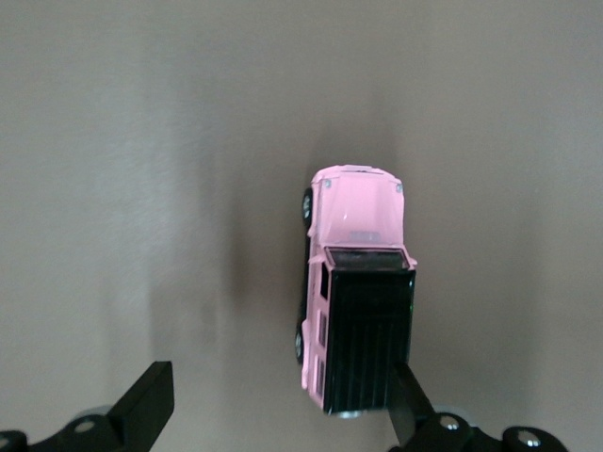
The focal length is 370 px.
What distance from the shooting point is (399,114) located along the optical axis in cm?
21.8

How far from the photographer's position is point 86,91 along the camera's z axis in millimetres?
184

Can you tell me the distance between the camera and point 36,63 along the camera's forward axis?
0.178 meters

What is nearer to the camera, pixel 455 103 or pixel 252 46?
pixel 252 46

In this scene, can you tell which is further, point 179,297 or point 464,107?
point 464,107

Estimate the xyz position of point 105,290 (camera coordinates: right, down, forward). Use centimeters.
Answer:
(-10.5, 3.2, 19.3)

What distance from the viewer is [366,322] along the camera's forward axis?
174 mm

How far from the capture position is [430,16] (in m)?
0.217

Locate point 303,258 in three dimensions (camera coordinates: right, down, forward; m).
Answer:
(0.000, 0.017, 0.214)

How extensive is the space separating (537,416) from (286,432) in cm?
17.9

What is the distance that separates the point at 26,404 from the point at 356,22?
274 millimetres

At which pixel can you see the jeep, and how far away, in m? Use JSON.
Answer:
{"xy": [358, 283], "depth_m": 0.172}

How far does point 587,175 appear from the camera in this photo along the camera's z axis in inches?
9.76

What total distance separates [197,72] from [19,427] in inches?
8.20

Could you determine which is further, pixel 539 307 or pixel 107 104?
pixel 539 307

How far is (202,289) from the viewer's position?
0.203 m

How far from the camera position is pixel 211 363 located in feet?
0.679

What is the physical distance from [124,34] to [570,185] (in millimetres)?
288
